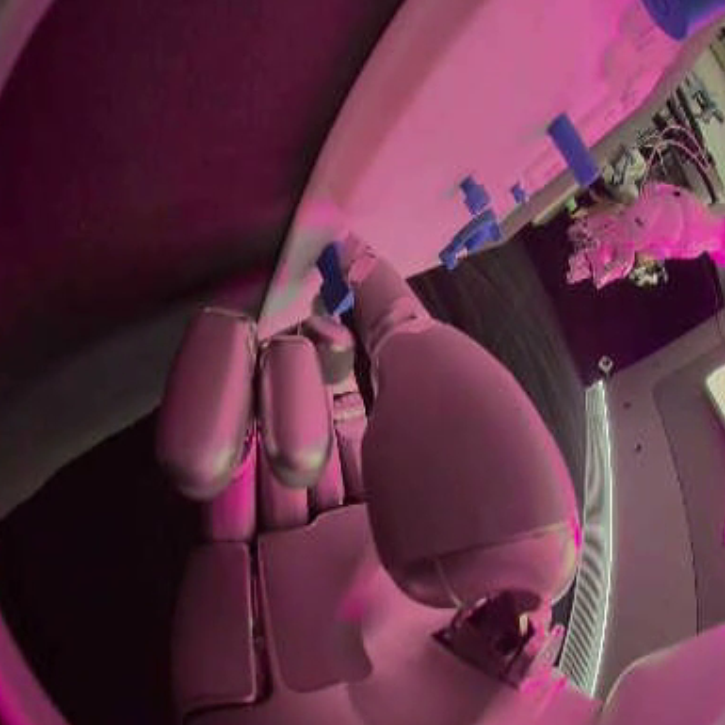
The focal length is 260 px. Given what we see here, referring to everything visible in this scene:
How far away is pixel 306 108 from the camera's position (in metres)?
0.059

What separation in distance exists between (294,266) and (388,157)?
0.070 meters

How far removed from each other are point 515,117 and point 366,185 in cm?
7.7

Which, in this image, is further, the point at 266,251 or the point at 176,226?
the point at 266,251

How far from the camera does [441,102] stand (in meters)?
0.057

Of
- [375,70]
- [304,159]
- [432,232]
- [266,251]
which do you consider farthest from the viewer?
[432,232]

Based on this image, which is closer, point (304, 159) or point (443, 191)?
point (304, 159)

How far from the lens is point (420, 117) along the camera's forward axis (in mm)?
60

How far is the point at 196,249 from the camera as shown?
80mm

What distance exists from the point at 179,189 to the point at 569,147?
185 millimetres

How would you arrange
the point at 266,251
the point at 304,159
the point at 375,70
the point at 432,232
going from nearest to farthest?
1. the point at 375,70
2. the point at 304,159
3. the point at 266,251
4. the point at 432,232

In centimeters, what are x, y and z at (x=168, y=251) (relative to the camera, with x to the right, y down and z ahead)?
(-6.8, -3.0, 7.1)

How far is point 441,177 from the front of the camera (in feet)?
0.333

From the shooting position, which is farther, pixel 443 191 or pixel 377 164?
pixel 443 191

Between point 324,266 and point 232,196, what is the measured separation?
5.8 centimetres

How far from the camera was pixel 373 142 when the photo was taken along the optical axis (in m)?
0.064

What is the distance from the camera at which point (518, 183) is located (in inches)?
8.30

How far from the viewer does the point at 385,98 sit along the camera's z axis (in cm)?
5.5

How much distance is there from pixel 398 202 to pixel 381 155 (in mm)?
34

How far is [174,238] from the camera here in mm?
68

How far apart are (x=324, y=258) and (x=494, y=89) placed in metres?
0.095

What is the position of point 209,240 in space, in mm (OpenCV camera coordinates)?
(-57, -35, 81)

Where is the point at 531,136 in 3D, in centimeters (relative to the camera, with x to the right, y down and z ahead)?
(9.6, -10.5, 10.3)
